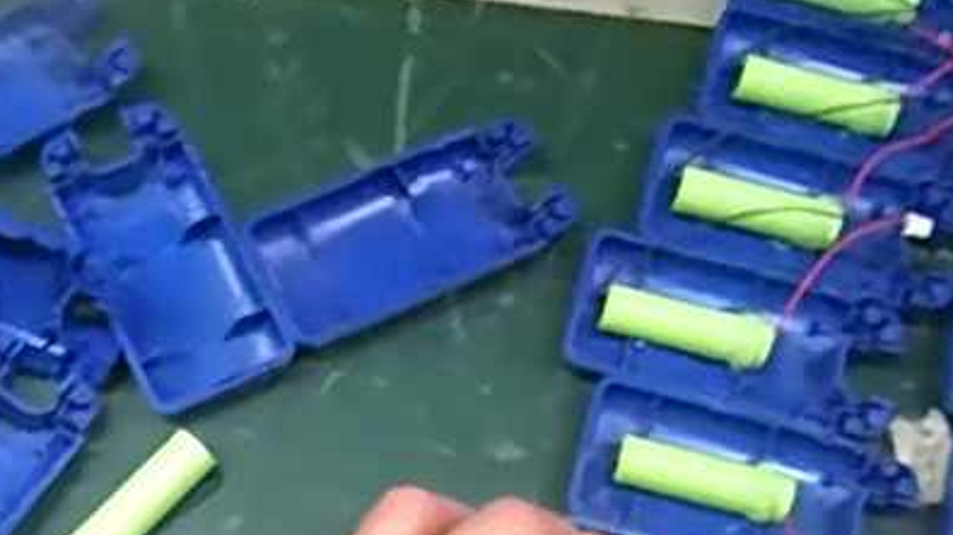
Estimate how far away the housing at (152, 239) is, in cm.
39.8
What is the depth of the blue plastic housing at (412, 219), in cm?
41.2
